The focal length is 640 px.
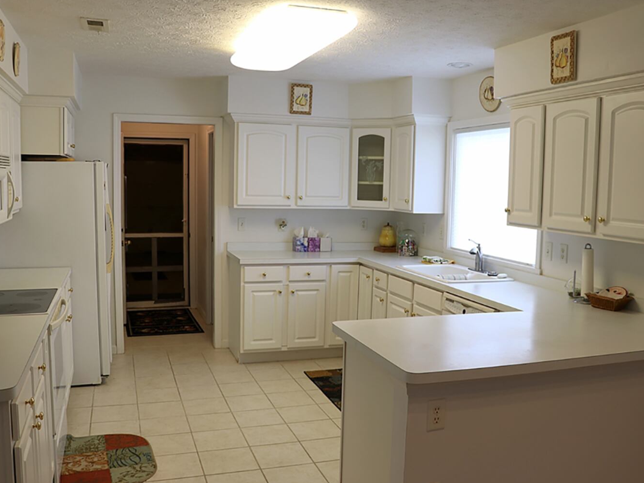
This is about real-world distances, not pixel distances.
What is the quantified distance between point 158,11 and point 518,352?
2489mm

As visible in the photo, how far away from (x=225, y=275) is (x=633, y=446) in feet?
13.0

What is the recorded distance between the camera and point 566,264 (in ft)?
12.8

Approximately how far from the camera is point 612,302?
331cm

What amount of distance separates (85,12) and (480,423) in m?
2.90

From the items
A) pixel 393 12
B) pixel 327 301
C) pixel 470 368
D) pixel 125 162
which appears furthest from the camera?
pixel 125 162

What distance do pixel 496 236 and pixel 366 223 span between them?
5.72 feet

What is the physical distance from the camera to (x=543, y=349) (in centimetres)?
255

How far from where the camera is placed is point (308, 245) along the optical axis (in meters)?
5.92

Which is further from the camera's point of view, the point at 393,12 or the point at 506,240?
the point at 506,240

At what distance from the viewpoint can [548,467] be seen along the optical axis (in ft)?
8.37

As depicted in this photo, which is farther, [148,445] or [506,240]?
[506,240]

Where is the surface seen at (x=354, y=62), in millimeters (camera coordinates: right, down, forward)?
(238, -1306, 4677)

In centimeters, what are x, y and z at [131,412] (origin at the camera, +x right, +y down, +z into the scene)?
(-125, 113, 428)

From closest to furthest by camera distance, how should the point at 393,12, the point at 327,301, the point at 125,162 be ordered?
the point at 393,12
the point at 327,301
the point at 125,162

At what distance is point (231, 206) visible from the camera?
579 centimetres

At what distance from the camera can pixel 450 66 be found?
470cm

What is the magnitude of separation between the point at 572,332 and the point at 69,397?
3351 millimetres

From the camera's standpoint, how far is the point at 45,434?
9.25 feet

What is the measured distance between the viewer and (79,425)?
4021mm

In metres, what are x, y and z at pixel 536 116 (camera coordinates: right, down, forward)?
(1.23, -0.71, 3.63)

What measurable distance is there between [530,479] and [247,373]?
302 cm

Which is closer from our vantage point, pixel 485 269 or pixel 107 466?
pixel 107 466
